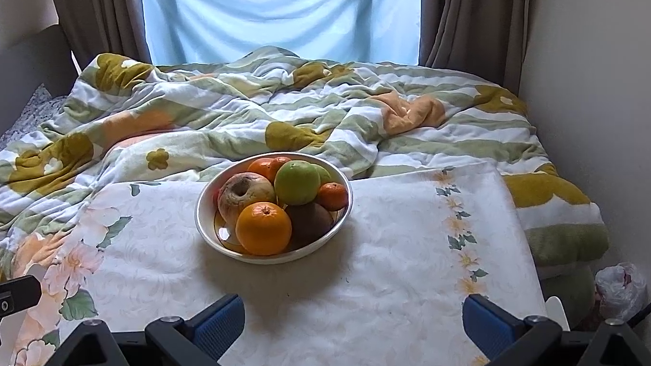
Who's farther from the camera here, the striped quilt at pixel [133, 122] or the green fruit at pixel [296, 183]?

I think the striped quilt.

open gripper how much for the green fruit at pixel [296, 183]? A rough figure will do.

Around 0.05 m, I'd say.

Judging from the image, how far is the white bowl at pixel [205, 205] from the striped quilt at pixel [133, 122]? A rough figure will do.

About 0.70 m, straight-line.

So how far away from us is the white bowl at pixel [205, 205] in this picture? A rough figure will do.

Roughly 0.43 m from the viewpoint.

